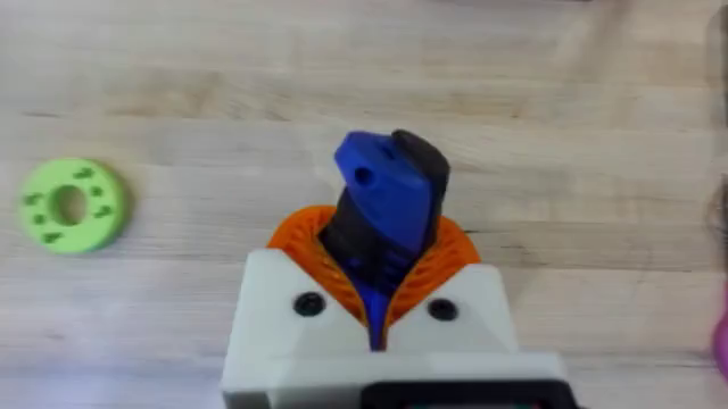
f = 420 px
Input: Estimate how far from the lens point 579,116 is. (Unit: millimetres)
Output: 427 millimetres
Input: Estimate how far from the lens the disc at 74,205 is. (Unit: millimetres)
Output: 393 millimetres
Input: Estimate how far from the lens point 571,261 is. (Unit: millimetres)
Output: 411 millimetres
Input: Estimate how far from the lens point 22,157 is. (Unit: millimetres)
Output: 402 millimetres
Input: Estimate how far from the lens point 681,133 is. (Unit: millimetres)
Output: 429 millimetres
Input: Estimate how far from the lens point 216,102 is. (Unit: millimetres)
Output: 414 millimetres
